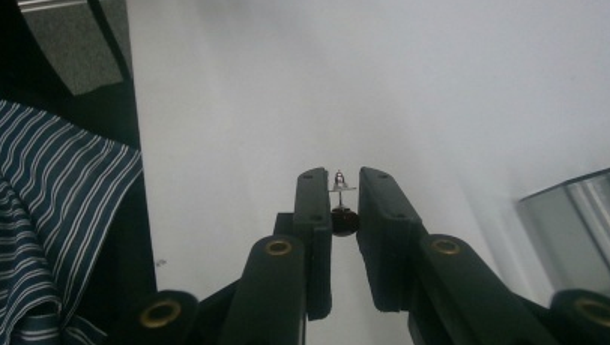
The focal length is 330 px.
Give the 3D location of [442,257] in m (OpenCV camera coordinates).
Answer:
(0.028, 0.017, 0.065)

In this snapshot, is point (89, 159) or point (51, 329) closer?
point (51, 329)

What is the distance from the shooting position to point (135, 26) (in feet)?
0.73

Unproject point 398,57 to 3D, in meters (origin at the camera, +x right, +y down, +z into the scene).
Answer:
(0.065, -0.080, 0.225)

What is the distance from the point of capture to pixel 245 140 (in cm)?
20.0

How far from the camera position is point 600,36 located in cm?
24.0

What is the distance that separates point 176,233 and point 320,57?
0.474 feet

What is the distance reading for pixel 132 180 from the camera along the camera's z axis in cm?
24.6

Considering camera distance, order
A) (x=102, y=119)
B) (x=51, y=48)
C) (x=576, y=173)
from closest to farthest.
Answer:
(x=576, y=173) < (x=102, y=119) < (x=51, y=48)

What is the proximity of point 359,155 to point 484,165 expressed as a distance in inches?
3.10

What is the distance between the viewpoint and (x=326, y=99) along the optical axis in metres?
0.21

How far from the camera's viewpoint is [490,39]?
0.770ft

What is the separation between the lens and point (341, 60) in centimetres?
22.2

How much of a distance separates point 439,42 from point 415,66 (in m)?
0.03

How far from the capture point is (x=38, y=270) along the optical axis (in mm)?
187

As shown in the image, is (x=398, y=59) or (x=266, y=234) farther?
(x=398, y=59)

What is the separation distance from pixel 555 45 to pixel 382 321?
0.762ft
